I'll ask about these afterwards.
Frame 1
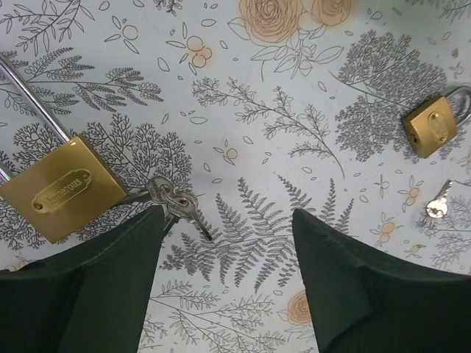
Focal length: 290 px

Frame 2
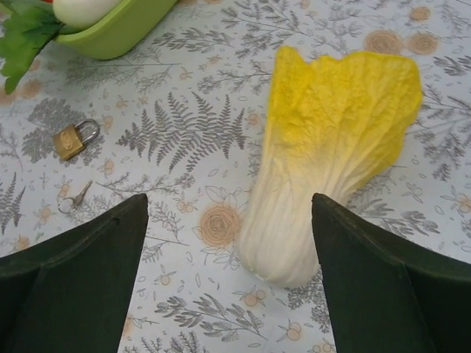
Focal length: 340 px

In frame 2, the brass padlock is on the left.
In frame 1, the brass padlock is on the right.
